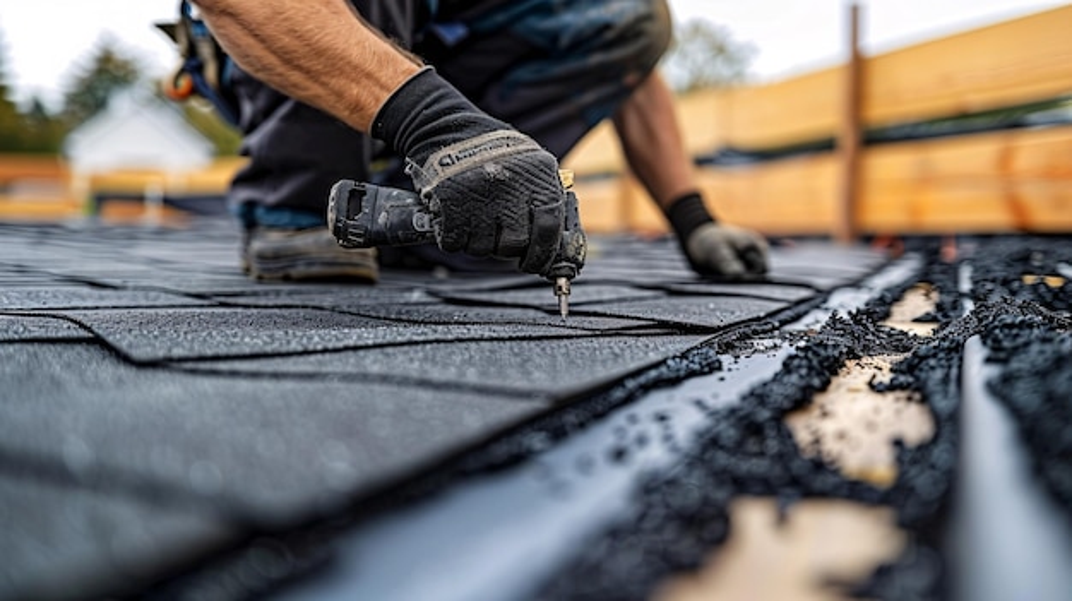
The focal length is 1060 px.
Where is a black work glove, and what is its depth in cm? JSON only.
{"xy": [475, 173], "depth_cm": 80.2}
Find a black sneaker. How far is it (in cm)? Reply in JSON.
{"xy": [305, 255], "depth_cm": 111.1}
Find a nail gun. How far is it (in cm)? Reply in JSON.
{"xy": [416, 228], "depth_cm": 83.1}
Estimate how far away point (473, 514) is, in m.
0.52
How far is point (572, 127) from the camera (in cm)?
125.6
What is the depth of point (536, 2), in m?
1.19
